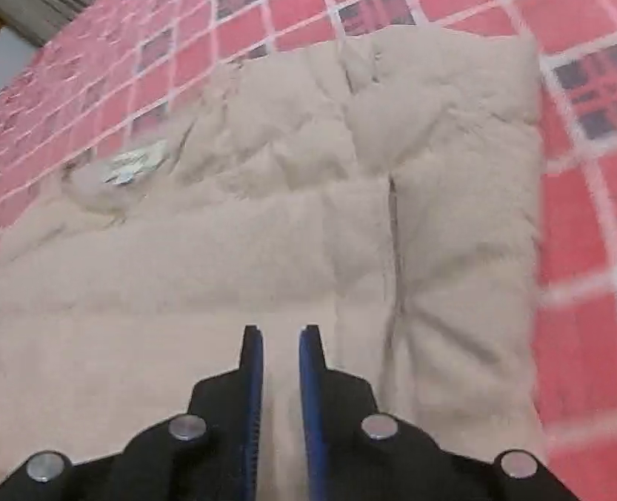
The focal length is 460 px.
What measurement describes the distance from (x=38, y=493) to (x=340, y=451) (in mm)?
58

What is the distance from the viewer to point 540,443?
121mm

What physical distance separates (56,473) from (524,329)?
0.140 meters

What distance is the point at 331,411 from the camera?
0.096 m

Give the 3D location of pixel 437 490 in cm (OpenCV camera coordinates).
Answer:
(2.3, 4.1, 6.9)

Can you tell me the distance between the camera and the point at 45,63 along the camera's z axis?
0.564 m

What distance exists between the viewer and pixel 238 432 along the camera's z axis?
0.089 metres

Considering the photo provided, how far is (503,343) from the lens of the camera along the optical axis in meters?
0.142

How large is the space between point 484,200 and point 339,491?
0.387 feet

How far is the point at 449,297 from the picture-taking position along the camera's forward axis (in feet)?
0.515

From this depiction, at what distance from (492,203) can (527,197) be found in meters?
0.014

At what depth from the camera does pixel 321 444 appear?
0.087 meters

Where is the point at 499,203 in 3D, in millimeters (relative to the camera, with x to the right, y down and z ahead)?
(69, -16, 154)

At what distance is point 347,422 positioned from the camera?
93 mm

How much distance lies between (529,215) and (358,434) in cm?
10.1

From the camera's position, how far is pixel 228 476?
76mm

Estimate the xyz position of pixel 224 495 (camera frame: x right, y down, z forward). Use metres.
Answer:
(-0.014, 0.044, 0.071)
